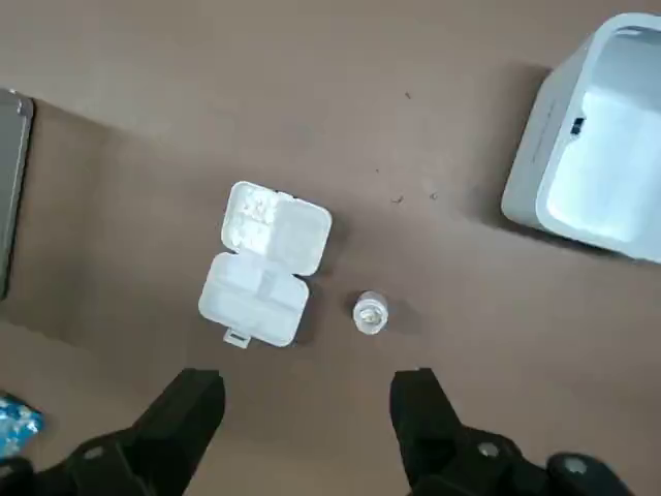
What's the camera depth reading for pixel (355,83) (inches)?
It's 15.7 inches away.
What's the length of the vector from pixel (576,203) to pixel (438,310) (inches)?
approx 6.6 inches
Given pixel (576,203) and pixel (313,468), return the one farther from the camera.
Pixel (313,468) is more distant.
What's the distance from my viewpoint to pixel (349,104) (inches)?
Estimated at 15.8 inches.
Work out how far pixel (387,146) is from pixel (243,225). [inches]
I'd say 6.7 inches.
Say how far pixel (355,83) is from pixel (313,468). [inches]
About 16.8 inches apart.
